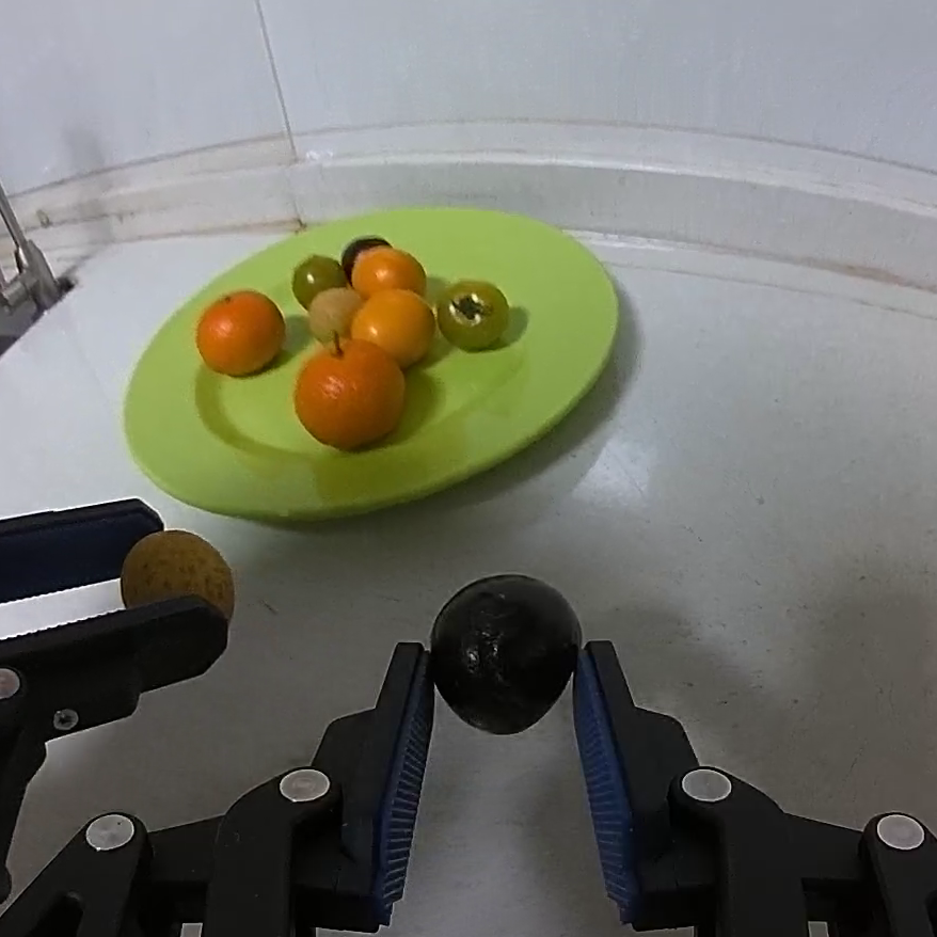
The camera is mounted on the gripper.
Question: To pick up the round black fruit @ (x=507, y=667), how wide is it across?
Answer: 1.1 inches

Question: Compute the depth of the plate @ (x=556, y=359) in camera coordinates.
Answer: 9.5 inches

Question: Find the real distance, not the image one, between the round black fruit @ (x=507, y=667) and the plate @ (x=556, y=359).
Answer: 6.1 inches

